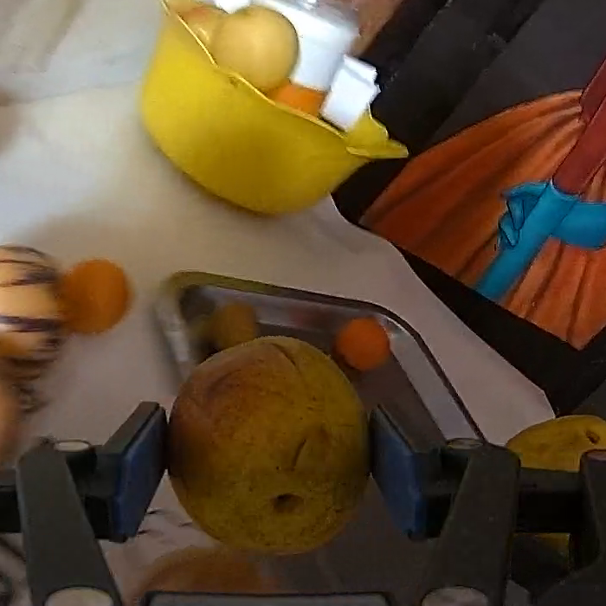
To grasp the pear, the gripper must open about 49 millimeters.
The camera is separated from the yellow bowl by 404 millimeters.
